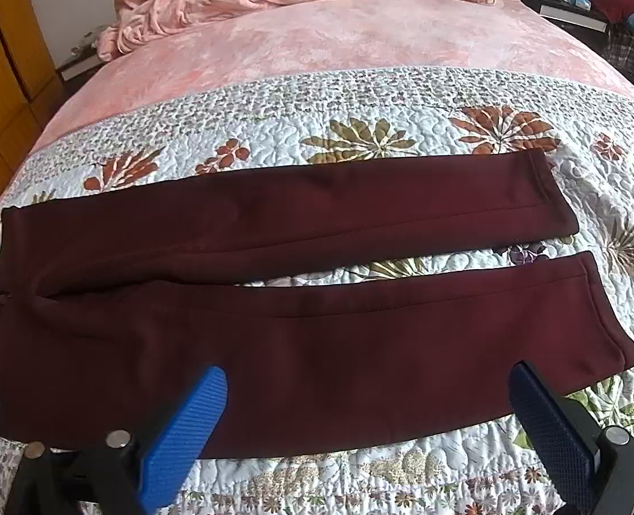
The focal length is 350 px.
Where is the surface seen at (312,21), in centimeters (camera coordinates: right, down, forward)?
(-3.7, -67.6, 83.8)

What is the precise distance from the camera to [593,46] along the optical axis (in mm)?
1232

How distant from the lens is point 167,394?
27.7 centimetres

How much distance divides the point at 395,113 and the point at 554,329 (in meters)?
0.370

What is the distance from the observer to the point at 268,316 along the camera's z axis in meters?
0.311

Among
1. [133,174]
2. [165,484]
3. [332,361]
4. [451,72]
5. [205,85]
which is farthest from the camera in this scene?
[205,85]

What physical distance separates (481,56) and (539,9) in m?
1.187

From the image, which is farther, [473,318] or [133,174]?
[133,174]

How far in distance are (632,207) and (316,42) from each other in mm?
733

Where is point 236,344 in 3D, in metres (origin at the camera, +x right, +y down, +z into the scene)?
(-0.073, 0.076, 0.299)

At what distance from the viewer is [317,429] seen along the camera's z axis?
9.72 inches

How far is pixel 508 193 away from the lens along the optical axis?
1.152ft

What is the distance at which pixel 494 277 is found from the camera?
0.980 feet

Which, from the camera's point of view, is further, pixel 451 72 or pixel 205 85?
pixel 205 85

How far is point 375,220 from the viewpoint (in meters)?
0.356

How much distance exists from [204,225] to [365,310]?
20.4 cm

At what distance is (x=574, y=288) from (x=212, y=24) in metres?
1.254

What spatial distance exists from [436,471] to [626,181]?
1.546 feet

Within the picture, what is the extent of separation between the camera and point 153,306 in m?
0.326

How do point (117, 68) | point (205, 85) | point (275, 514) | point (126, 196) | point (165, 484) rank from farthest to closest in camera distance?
point (117, 68)
point (205, 85)
point (126, 196)
point (275, 514)
point (165, 484)

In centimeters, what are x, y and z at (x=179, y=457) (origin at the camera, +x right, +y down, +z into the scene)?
(-3.9, 5.3, 7.9)

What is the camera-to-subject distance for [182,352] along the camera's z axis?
0.299 meters

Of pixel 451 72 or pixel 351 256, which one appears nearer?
pixel 351 256
